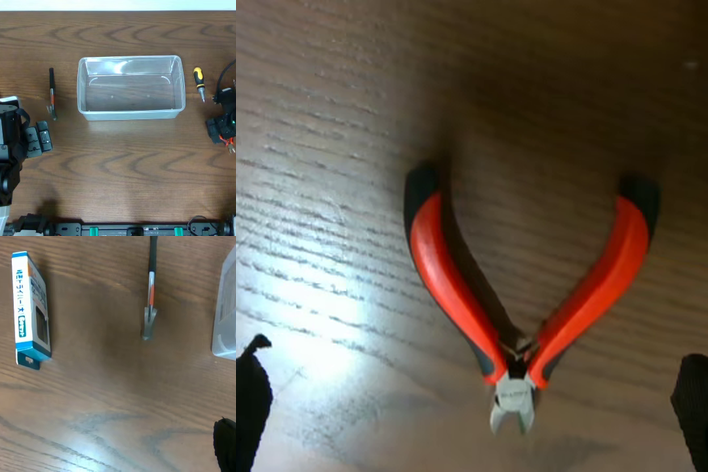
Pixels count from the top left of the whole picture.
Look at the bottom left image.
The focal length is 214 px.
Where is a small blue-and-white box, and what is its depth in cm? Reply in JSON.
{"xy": [31, 308], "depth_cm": 26.2}
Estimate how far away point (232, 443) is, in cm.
8.1
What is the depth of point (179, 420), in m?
0.302
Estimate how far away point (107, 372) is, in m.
0.318
